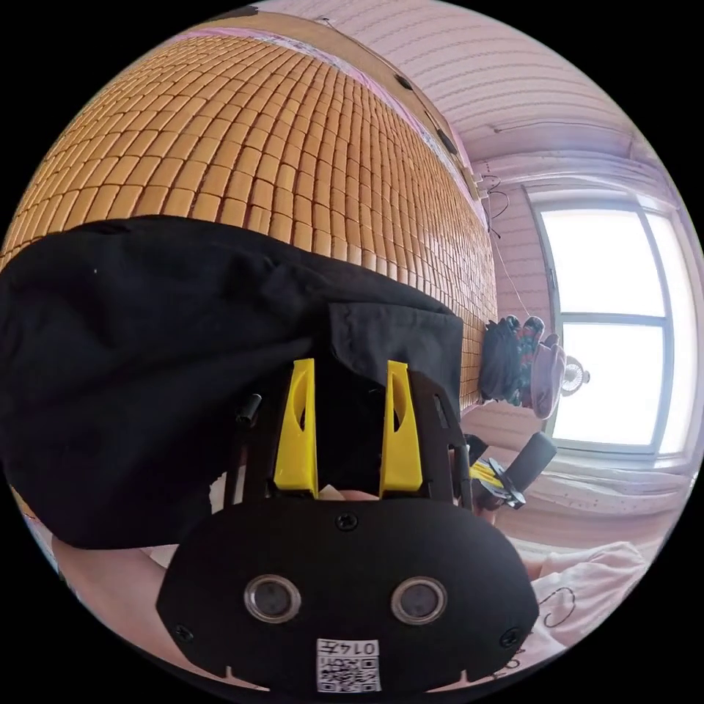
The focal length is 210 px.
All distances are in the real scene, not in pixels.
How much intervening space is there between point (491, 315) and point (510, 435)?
38.26 inches

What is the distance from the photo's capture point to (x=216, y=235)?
95mm

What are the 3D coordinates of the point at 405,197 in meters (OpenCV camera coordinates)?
(0.090, -0.287, 0.294)

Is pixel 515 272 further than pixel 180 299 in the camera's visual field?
Yes

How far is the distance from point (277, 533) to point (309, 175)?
28.3 centimetres

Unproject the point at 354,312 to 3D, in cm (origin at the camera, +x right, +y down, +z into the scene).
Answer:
(0.0, -4.0, 17.5)

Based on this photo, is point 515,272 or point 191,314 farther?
point 515,272

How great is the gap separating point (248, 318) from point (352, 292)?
93mm

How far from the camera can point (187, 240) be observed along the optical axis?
0.080 metres

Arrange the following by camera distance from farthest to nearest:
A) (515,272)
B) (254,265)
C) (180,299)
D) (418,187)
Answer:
(515,272), (418,187), (254,265), (180,299)

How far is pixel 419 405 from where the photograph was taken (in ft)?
0.293

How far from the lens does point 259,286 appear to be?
119 millimetres

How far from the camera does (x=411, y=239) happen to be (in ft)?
0.990

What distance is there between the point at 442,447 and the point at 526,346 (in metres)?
0.739

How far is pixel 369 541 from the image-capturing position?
40 millimetres

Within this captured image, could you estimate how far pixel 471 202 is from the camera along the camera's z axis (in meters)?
0.655

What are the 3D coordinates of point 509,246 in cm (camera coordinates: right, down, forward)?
(109.2, -79.4, 108.3)

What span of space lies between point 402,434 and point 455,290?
45.5cm

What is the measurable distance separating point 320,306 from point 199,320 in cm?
8.7

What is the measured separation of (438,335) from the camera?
30.1 centimetres

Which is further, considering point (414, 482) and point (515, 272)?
point (515, 272)

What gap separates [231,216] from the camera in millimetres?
122

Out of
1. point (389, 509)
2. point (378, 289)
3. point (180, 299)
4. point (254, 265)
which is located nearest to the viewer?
point (389, 509)
